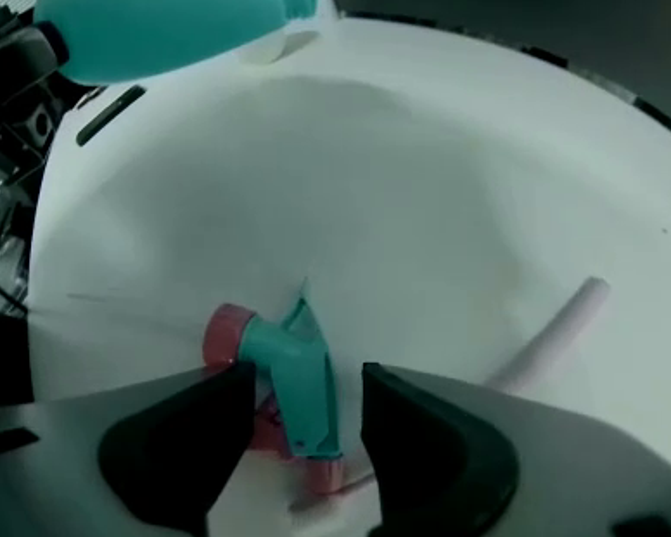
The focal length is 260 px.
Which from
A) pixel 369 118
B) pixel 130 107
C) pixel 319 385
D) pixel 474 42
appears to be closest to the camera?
pixel 319 385

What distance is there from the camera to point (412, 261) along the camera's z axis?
5.32 inches

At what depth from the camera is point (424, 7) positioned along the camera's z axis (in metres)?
0.216

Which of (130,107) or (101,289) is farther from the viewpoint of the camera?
(130,107)

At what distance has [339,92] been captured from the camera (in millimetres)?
212

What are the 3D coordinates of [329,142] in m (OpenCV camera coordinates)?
(-0.003, -0.095, 0.184)

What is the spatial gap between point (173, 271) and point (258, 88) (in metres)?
0.225

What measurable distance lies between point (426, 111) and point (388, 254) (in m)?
0.130

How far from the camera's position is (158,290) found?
158 millimetres

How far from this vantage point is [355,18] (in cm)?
29.8

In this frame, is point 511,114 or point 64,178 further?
point 64,178

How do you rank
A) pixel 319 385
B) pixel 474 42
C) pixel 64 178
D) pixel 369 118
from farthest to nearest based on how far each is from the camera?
pixel 64 178, pixel 474 42, pixel 369 118, pixel 319 385

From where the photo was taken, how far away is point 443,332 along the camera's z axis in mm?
118

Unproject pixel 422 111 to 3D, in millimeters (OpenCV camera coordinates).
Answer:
(72, -122, 182)

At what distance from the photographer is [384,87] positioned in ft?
0.670

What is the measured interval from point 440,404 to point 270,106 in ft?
0.881

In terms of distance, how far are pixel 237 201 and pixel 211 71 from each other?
1.013 ft

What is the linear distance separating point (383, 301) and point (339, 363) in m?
0.036

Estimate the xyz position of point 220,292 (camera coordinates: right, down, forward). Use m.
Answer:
(-0.069, 0.016, 0.148)

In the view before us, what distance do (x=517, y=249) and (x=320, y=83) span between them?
0.229m

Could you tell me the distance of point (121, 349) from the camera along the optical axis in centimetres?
14.2

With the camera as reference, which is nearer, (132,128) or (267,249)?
(267,249)

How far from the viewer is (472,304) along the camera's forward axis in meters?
0.120
